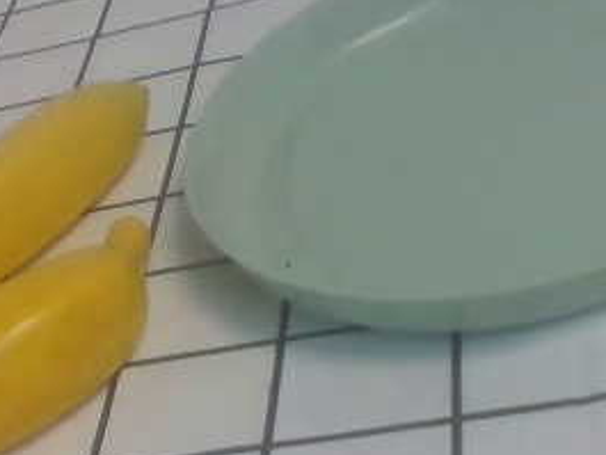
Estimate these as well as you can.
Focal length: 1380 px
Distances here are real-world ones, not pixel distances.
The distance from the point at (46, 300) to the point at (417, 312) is 98 mm.
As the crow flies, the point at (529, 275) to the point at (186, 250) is 113 mm.
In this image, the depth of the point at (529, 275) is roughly 358 mm.
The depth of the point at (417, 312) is 345 mm.
